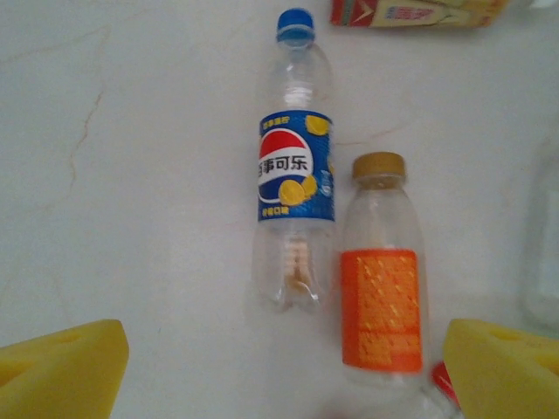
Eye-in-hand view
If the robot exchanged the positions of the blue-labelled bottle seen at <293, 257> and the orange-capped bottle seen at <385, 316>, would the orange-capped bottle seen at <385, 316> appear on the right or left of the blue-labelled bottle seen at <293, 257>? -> left
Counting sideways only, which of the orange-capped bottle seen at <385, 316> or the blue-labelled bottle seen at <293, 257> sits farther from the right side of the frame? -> the blue-labelled bottle
